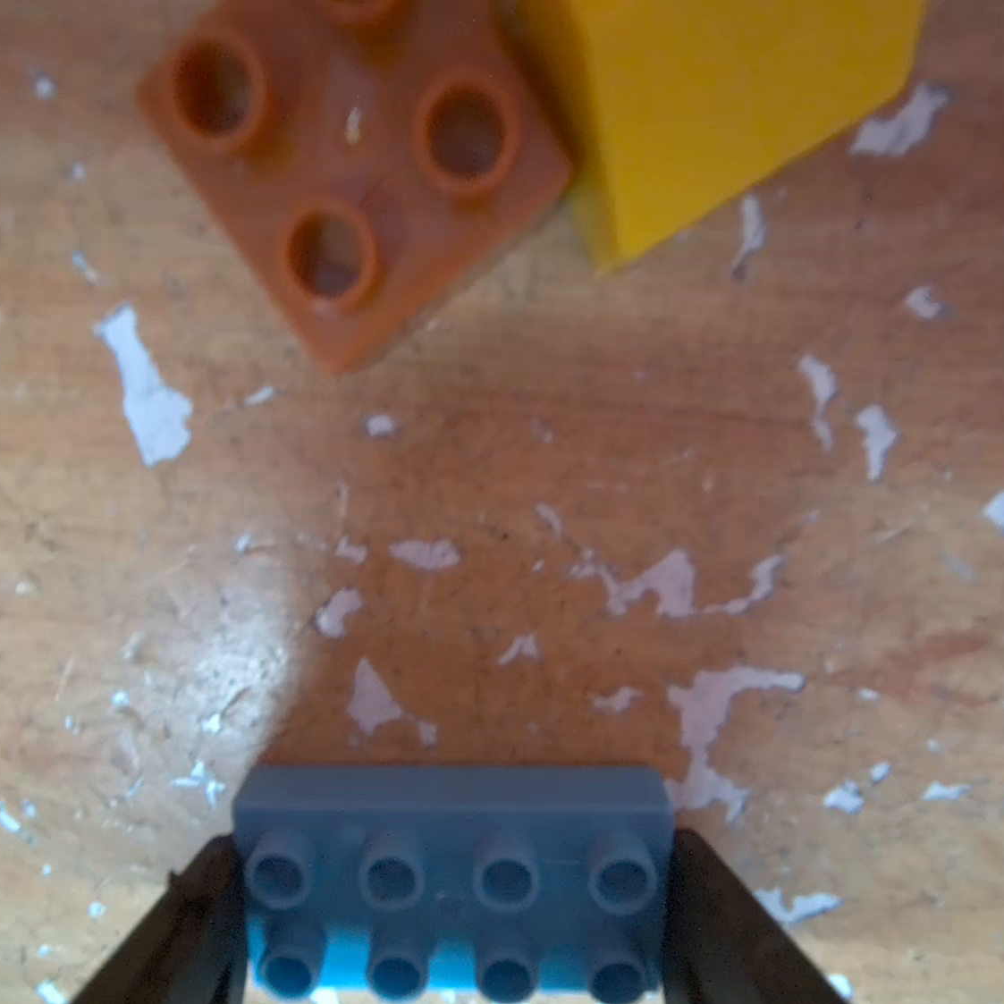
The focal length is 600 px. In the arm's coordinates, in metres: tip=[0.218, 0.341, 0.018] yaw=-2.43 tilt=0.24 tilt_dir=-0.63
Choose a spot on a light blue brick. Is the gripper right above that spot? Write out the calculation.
Light blue brick: pixel (451, 805)
Going straight down, the gripper lands at: (457, 865)
Offset right in the picture: about 0.000 m
Offset up in the picture: about 0.016 m
Picture right, in the arm's axes = (cos(yaw), sin(yaw)) = (cos(-2.43), sin(-2.43)) = (-0.757, -0.653)
Picture up, in the arm's axes = (-sin(yaw), cos(yaw)) = (0.653, -0.757)
Move = offset right * picture right + offset up * picture up = 0.000 * (-0.757, -0.653) + 0.016 * (0.653, -0.757) = (0.010, -0.012) m
New position = tip + move = (0.218, 0.341) + (0.010, -0.012) = (0.228, 0.329) m
Length of the move = sqrt(0.010^2 + (-0.012)^2) = 0.016 m
Lined up (within 0.02 m)? 0.016 < 0.02, so yes
